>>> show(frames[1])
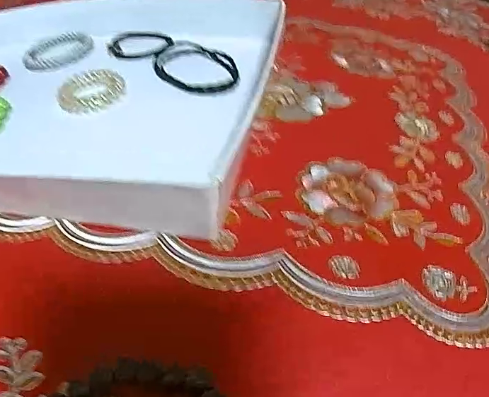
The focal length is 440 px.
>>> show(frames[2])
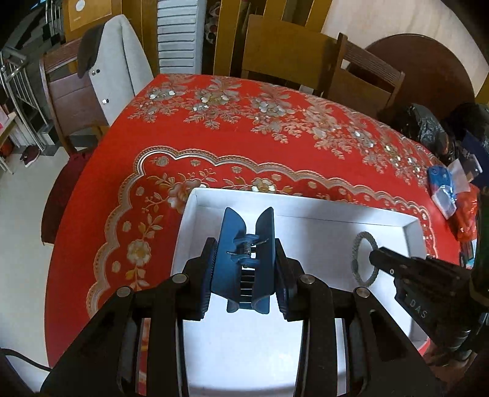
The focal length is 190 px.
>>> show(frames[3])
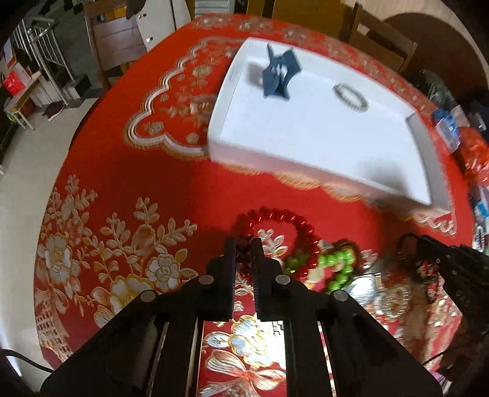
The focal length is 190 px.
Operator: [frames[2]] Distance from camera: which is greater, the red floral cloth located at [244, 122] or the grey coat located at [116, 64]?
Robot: the grey coat
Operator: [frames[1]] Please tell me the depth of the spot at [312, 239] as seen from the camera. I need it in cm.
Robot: 18.5 cm
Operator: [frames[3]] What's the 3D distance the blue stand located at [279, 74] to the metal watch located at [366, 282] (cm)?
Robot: 22.1 cm
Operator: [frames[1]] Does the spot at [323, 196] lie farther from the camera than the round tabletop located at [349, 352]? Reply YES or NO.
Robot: YES
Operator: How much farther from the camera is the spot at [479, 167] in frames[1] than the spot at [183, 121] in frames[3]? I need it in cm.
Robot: 5.7 cm
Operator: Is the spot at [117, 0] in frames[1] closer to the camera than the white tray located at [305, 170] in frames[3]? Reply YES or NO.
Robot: NO
